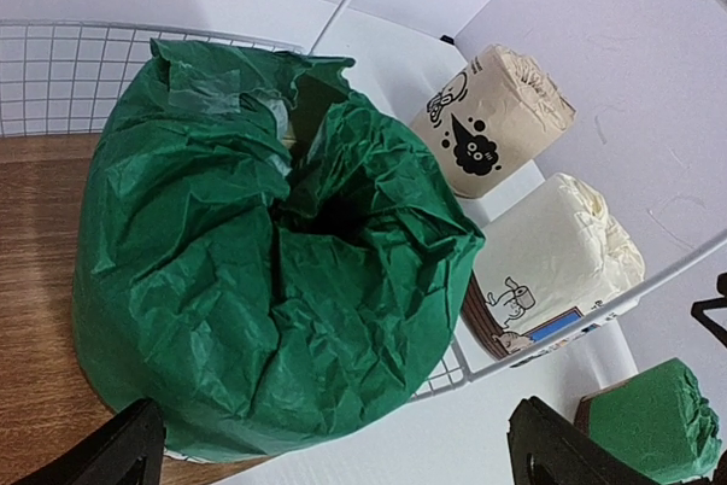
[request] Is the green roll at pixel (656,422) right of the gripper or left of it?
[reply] right
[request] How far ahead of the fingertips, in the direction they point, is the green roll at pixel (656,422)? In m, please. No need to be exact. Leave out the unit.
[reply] 0.08
